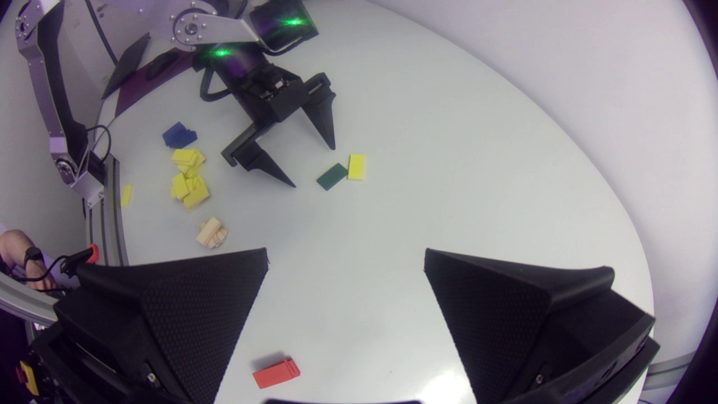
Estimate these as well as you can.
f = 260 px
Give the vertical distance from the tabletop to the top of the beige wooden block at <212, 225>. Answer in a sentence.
It reaches 1.9 cm.
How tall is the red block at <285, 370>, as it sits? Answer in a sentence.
It's 2.4 cm tall.
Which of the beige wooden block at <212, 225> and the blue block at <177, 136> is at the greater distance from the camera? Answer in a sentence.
The more distant is the blue block.
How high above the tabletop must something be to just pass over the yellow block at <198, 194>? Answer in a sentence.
It reaches 1.6 cm.
